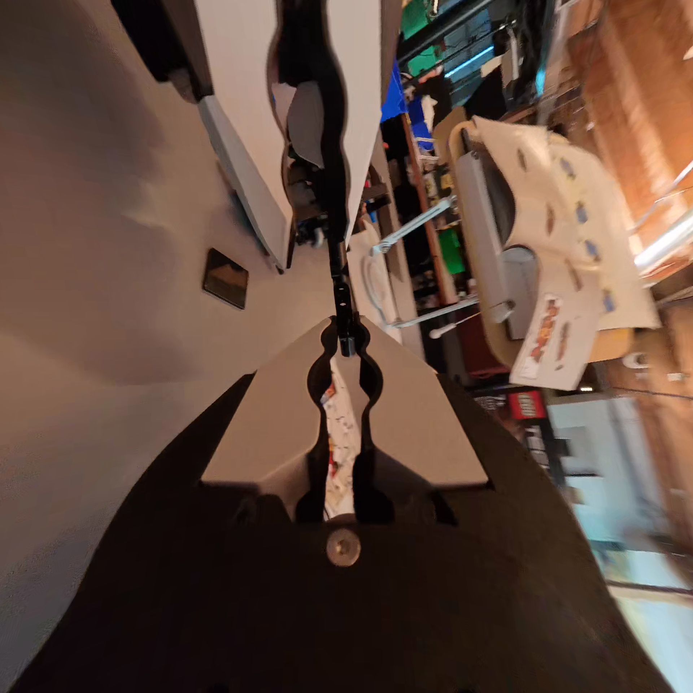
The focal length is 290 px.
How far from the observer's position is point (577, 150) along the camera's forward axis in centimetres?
44.5

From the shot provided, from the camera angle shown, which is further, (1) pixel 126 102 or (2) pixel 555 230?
(2) pixel 555 230

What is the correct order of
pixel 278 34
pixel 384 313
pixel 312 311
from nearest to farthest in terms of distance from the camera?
pixel 278 34 → pixel 312 311 → pixel 384 313

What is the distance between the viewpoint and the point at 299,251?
0.29 metres

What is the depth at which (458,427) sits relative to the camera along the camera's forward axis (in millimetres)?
76

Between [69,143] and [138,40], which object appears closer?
[138,40]

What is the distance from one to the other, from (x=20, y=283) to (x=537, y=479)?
0.599 ft

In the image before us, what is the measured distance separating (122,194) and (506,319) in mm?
364

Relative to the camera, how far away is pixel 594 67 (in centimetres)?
482.7

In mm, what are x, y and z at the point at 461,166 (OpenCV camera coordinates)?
(144, -226, 365)

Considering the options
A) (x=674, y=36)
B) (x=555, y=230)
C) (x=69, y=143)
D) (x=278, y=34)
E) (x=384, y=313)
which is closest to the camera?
(x=278, y=34)

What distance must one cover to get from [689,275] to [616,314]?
4317 mm

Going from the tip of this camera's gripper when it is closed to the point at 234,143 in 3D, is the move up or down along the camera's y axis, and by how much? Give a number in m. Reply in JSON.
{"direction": "up", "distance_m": 0.056}

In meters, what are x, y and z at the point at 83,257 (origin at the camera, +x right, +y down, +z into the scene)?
(-0.119, -0.041, 0.132)

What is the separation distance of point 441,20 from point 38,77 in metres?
1.16

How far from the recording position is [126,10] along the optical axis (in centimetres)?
9.3

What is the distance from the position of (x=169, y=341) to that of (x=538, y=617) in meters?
0.18

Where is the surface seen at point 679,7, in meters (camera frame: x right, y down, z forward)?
(3.717, -3.785, 3.249)

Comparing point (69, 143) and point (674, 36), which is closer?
point (69, 143)

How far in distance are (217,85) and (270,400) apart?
0.329 feet

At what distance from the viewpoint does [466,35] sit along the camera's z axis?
4708 mm

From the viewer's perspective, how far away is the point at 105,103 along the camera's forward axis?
0.510 feet

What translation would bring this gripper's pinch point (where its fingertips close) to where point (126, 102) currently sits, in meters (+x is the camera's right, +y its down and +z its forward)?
(-0.126, -0.125, 0.014)

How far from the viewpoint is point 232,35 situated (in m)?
0.09

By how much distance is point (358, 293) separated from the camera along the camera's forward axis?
40.2 cm

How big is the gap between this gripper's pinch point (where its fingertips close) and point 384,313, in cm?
32.3

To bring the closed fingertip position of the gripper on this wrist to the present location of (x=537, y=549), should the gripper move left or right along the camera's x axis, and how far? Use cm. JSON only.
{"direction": "right", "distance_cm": 3.4}
